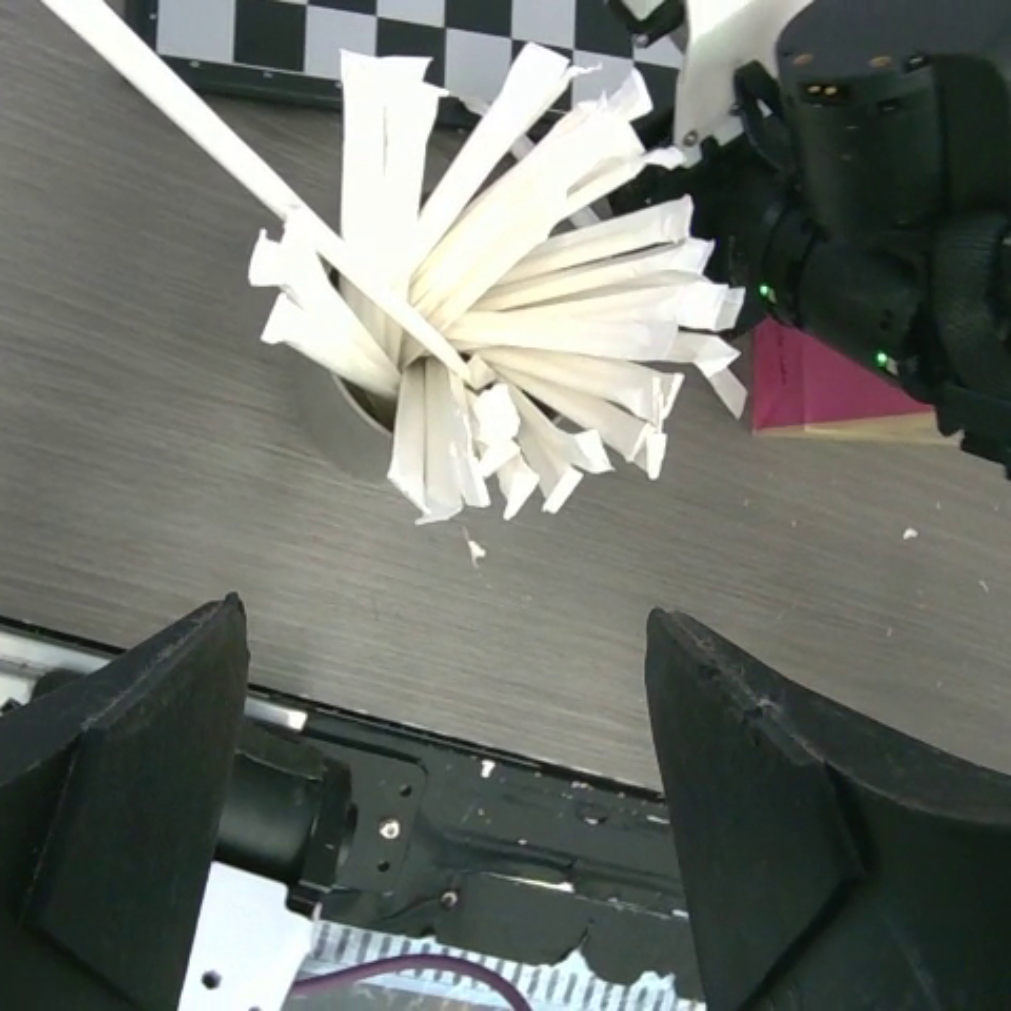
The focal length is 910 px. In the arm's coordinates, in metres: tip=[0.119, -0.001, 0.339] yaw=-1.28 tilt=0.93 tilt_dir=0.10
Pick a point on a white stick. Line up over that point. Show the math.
White stick: pixel (152, 72)
Going straight down, the gripper lands at: (290, 567)
Gap right in the picture ≈ -0.054 m
Gap up in the picture ≈ 0.135 m
Picture right, in the arm's axes = (cos(yaw), sin(yaw)) = (cos(-1.28), sin(-1.28)) = (0.287, -0.958)
Picture up, in the arm's axes = (-sin(yaw), cos(yaw)) = (0.958, 0.287)
Move = gap right × picture right + gap up × picture up = -0.054 × (0.287, -0.958) + 0.135 × (0.958, 0.287) = (0.114, 0.090) m
New position = tip + move = (0.119, -0.001) + (0.114, 0.090) = (0.233, 0.089) m
Distance to move = √(0.114² + 0.090²) = 0.145 m
Lined up already (within 0.02 m)? 0.145 ≥ 0.02, so no
